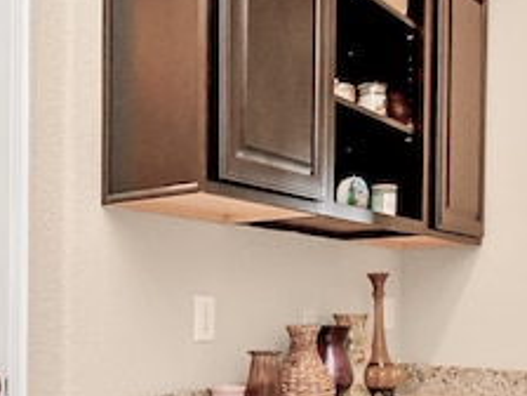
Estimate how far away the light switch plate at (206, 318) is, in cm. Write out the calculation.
Opposite edges: (205, 294), (204, 342)
Physical span ≈ 12.9 cm
Span in the image = √((205 - 204)² + (342 - 294)²) = 48 px
Focal length ≈ 760 px
Depth = focal length · physical span / span in the image = 760 · 12.9 / 48 = 204.2 cm
